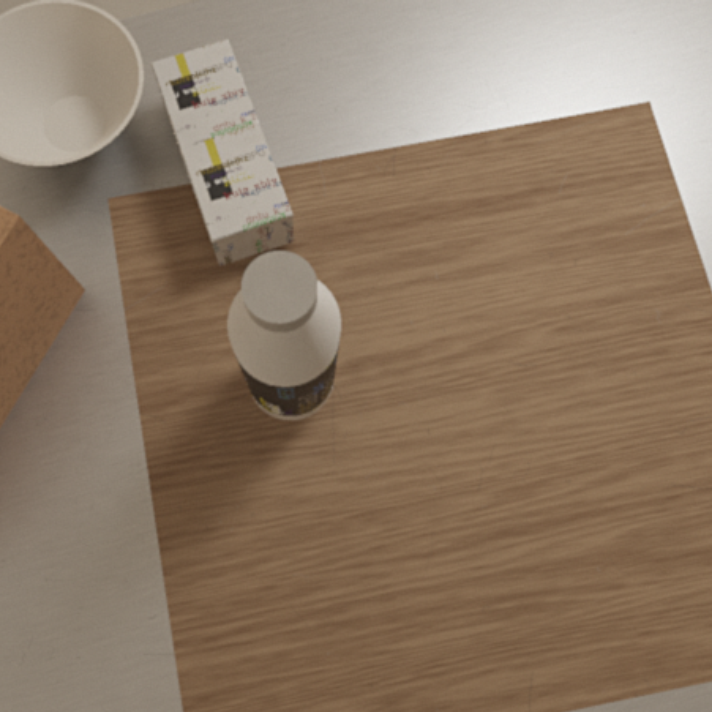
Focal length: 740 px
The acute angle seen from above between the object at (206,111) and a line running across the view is 70 deg.
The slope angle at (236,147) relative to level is 0 deg.
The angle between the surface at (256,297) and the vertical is 90 deg.
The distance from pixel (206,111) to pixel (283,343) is 0.205 metres.
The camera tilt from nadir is 15 deg.
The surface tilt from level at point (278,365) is 68 deg.
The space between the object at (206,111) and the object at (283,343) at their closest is 0.057 metres.
